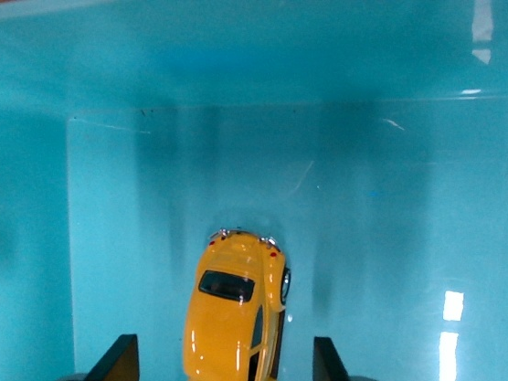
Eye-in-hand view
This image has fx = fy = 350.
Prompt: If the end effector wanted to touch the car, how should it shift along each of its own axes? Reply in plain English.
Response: I'd say 2 mm right, 6 mm up and 4 mm back.

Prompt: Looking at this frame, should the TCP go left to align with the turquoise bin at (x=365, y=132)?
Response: No.

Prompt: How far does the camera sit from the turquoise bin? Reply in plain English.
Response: 166 mm, roughly.

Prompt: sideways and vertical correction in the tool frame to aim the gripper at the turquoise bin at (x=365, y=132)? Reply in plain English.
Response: To line the gripper up with the turquoise bin at (x=365, y=132) in its own frame, it should move 65 mm right and 100 mm up.

